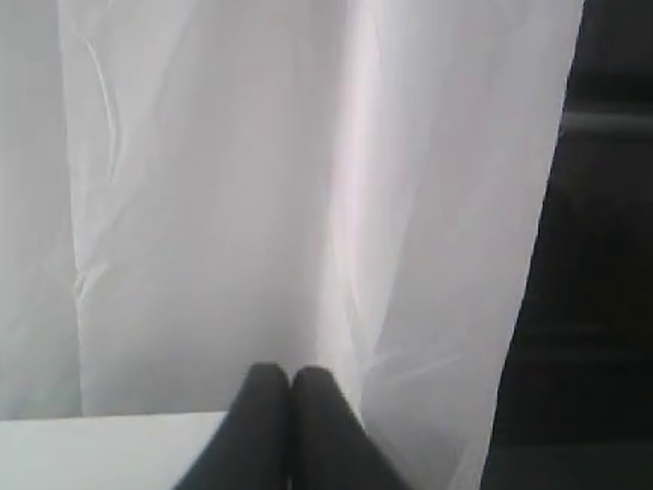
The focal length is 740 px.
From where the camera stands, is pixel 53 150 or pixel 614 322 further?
pixel 614 322

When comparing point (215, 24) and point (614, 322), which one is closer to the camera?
point (215, 24)

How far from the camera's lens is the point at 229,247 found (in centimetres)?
69.2

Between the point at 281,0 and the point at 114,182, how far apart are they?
0.21 meters

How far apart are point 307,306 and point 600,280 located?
1740mm

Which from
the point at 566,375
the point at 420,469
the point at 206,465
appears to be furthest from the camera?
the point at 566,375

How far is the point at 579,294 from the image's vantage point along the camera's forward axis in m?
2.29

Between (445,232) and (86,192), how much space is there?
317 millimetres

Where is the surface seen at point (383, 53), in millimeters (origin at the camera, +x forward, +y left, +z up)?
(603, -46, 155)

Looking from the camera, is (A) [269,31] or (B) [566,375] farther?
(B) [566,375]

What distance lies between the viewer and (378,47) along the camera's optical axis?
1.980 feet

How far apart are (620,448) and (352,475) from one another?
1939 mm

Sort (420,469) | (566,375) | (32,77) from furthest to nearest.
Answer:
1. (566,375)
2. (420,469)
3. (32,77)

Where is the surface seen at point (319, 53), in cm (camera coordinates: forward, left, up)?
(62.4, 0.6, 16.1)

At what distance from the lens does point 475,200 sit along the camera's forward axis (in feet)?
2.16

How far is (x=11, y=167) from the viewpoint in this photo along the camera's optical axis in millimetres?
608

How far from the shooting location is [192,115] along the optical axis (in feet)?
2.04

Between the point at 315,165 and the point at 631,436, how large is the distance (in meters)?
1.52

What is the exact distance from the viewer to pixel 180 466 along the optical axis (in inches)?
25.04

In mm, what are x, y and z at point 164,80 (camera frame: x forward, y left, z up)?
(603, 133, 135)

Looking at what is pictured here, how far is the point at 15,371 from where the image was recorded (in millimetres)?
696

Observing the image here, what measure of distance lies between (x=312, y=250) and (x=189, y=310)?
5.18 inches

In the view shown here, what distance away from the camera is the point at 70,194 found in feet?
2.07
